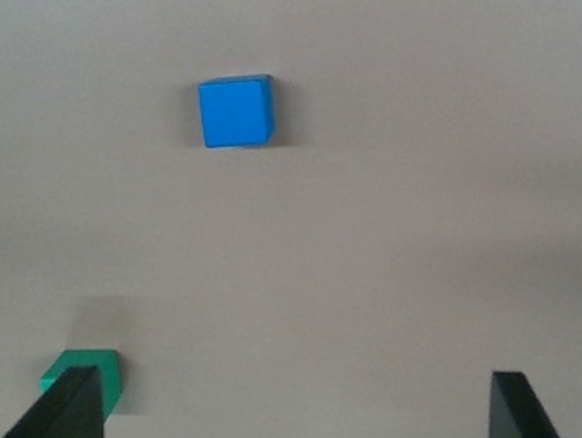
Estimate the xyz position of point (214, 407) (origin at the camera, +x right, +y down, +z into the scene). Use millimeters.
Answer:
(-69, 173, 645)

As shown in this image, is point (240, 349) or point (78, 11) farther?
point (240, 349)

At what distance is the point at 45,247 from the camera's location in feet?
2.01

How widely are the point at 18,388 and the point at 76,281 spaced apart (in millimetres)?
125

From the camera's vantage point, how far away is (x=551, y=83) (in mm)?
521

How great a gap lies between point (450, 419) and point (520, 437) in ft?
1.75

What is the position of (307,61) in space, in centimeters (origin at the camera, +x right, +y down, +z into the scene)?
(1.3, -12.9, 53.7)

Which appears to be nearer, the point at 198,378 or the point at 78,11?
the point at 78,11

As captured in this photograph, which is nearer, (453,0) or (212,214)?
(453,0)

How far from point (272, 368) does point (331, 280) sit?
0.10 metres

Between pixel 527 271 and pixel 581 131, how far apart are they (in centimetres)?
12.9

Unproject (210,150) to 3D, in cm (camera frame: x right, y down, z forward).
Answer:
(-6.7, -5.8, 56.9)

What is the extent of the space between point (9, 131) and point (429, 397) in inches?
17.24

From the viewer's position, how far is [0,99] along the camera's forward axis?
22.59 inches

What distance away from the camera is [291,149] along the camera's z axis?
1.843 ft

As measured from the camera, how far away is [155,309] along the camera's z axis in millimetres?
620

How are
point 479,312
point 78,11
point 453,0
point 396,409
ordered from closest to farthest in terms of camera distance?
1. point 453,0
2. point 78,11
3. point 479,312
4. point 396,409

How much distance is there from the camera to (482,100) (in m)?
0.53

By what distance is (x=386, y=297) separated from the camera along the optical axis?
594mm

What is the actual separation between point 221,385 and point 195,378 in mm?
24

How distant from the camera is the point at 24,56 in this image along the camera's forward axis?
560 mm

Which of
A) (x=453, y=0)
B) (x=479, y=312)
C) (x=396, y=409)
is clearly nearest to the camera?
(x=453, y=0)

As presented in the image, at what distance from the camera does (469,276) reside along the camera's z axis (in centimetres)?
58.0
